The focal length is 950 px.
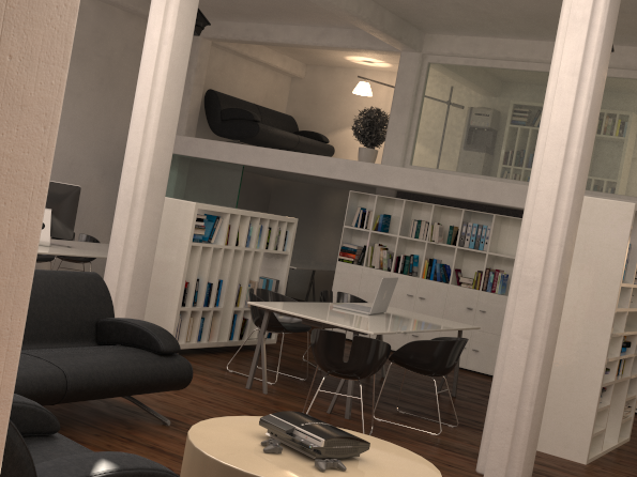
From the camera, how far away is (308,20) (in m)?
16.7

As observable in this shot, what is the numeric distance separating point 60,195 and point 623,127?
8.38 meters

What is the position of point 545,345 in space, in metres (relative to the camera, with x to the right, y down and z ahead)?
(1.99, 0.94, 8.32)

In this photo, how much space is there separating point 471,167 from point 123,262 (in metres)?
6.99

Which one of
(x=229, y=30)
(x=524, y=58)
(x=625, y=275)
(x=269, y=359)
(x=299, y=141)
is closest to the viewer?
(x=625, y=275)

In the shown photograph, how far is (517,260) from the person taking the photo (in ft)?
27.8

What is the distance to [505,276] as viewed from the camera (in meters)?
14.7

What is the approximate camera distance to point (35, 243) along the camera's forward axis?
10.2ft

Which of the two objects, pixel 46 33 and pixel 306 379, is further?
pixel 306 379

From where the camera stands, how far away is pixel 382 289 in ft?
37.5

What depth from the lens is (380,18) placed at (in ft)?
48.0

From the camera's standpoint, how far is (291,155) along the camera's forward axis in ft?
53.1

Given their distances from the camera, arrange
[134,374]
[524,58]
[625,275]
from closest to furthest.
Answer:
[134,374] → [625,275] → [524,58]

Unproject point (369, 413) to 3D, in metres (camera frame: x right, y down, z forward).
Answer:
(0.56, 1.90, 10.30)

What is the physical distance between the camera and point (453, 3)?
13629 millimetres

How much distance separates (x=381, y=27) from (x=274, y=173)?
4.82m

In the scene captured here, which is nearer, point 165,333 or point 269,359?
point 165,333

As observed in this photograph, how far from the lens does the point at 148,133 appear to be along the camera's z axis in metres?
10.7

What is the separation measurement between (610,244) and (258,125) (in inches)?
390

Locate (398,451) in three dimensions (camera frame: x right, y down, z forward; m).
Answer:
(0.54, 1.43, 6.37)

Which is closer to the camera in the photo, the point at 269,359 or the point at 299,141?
the point at 269,359

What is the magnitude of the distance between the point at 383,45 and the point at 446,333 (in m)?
5.12

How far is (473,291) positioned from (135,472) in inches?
438
